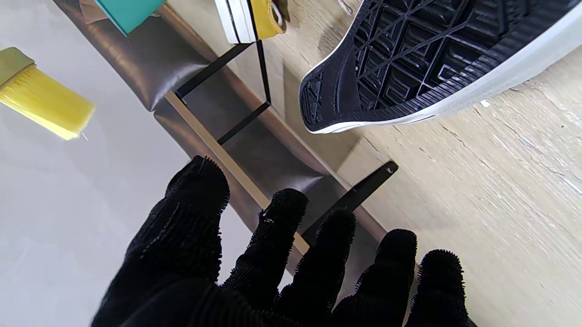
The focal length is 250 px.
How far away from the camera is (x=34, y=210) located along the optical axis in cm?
47.9

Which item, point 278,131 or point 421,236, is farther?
point 278,131

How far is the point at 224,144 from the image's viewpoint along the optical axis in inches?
21.76

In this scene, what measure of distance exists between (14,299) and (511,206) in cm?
76.1

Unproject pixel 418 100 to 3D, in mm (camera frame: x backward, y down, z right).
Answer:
(-117, -35, 64)

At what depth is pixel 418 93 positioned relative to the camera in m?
0.117

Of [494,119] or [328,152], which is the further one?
[328,152]

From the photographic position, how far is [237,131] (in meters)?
0.550

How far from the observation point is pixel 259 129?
0.568m

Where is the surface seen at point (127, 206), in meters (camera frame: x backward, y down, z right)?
(-0.509, 0.068, -0.323)

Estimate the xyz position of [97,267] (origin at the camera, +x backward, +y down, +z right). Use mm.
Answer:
(-478, 182, -363)

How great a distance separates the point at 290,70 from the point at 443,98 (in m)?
0.286

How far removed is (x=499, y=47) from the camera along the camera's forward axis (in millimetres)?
86

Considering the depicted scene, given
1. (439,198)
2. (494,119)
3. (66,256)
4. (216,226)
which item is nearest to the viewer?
(216,226)

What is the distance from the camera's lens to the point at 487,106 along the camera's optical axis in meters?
0.166

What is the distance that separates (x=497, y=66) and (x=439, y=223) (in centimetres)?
28.1

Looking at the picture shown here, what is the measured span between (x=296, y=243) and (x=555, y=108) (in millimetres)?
245

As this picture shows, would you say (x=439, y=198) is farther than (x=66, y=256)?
No

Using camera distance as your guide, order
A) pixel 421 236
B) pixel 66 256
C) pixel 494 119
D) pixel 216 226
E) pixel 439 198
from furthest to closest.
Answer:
pixel 66 256 > pixel 421 236 > pixel 439 198 > pixel 494 119 > pixel 216 226

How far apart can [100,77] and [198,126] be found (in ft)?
1.248

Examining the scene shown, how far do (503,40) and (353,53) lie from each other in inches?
3.39

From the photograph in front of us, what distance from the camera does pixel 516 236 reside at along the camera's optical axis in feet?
0.746

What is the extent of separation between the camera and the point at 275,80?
43.5 centimetres
